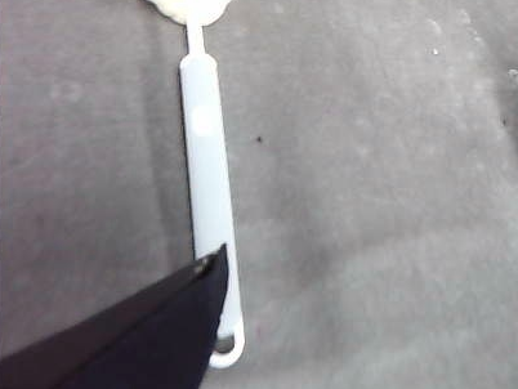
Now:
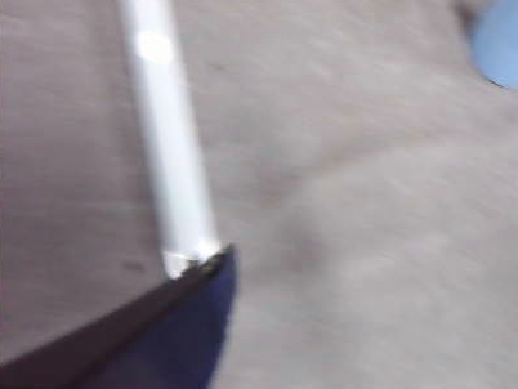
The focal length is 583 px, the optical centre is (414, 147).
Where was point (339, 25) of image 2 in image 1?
[379, 103]
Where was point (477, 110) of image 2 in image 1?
[510, 196]
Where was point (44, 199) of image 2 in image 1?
[77, 266]
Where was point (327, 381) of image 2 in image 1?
out of view
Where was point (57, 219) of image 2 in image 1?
[87, 288]
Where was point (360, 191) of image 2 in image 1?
[389, 275]
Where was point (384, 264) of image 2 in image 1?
[409, 356]
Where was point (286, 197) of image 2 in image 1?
[315, 278]
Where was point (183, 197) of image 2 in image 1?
hidden
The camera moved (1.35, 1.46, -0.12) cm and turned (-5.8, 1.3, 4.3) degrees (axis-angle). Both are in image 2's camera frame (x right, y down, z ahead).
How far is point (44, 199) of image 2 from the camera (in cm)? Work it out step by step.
Same point in image 1: (77, 266)
Lens distortion: small
With the camera's turn undone = (77, 266) rotated by (5.8, -1.3, -4.3) degrees = (73, 232)
Parallax in y = 232 - 199 = 33 px
Pixels from centre = 232 - 147 = 85 px
Depth = (focal length · move down - pixels from centre · move ahead) / parallax = (583 · 1.46 - 85 · (-0.12)) / 33 = (851.18 - (-10.2)) / 33 = 861.38 / 33 = 26.1 cm
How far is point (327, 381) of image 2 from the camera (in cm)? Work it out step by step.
Same point in image 1: out of view, so can't triangulate
Depth ≈ 28.3 cm
